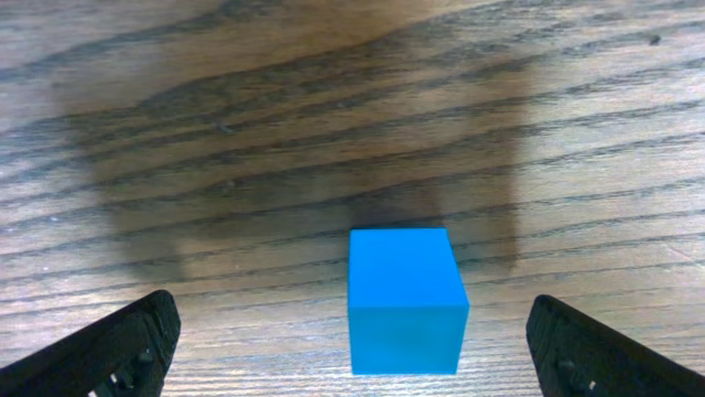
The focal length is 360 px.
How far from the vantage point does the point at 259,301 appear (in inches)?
4.37

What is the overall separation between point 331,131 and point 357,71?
1.4 centimetres

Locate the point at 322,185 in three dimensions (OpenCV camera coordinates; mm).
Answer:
(-7, -4, 88)

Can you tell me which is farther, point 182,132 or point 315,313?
point 315,313

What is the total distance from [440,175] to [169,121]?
64 millimetres

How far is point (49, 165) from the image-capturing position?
8.7cm

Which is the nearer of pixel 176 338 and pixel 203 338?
pixel 176 338

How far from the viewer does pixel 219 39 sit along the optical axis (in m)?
0.071

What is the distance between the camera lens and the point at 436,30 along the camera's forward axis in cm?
7.0

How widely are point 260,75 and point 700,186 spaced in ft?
0.351

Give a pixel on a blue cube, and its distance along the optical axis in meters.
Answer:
(407, 298), 0.076 meters

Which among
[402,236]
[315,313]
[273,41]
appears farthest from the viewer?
[315,313]

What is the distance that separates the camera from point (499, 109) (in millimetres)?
78

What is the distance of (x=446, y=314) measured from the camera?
0.247 feet

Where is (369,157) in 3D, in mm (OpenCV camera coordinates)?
(4, -11, 84)

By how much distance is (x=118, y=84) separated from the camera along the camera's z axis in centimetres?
7.6

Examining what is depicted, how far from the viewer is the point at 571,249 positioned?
0.098 m

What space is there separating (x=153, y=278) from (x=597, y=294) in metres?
0.133
